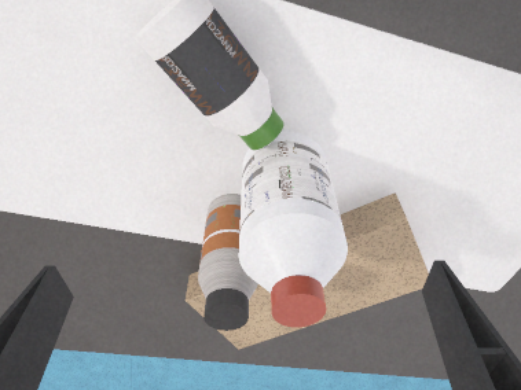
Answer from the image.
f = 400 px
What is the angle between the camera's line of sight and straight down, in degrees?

37

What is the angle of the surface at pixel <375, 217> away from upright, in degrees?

0

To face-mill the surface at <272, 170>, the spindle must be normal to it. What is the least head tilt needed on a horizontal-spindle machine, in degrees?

0

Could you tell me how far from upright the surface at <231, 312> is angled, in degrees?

89

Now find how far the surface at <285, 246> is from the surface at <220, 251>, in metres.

0.08

